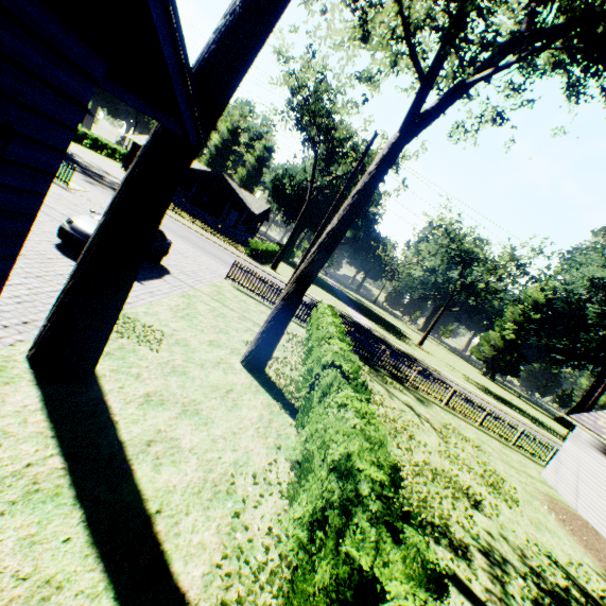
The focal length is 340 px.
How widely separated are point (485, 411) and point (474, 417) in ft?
2.42

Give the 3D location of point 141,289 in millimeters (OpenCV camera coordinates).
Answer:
(-5360, -459, 11405)

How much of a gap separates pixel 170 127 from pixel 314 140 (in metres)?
35.5

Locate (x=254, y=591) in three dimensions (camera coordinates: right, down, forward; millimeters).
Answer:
(-605, 3576, 4250)

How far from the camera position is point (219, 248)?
1174 inches

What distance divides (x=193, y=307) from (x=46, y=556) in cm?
948

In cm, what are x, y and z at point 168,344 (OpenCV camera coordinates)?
(-350, 107, 890)

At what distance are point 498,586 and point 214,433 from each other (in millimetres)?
6672

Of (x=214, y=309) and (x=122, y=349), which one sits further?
(x=214, y=309)

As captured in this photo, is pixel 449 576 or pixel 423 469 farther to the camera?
pixel 423 469

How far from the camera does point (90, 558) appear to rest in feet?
12.0

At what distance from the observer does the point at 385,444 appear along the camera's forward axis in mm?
5726

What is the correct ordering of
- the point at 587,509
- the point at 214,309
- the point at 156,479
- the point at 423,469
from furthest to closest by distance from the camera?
1. the point at 587,509
2. the point at 214,309
3. the point at 423,469
4. the point at 156,479

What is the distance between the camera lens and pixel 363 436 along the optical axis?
5890 mm

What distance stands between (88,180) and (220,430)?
85.0 ft

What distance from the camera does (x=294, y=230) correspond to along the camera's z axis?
36.7 metres

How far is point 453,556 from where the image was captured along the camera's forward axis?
23.3 ft

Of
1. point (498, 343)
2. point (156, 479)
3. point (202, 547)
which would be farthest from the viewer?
point (498, 343)

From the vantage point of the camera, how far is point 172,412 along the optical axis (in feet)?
21.4

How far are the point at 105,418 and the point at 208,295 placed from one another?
9.74m

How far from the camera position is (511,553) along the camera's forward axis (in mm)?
8532

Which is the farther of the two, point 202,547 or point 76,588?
point 202,547

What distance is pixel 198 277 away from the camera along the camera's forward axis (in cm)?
1691
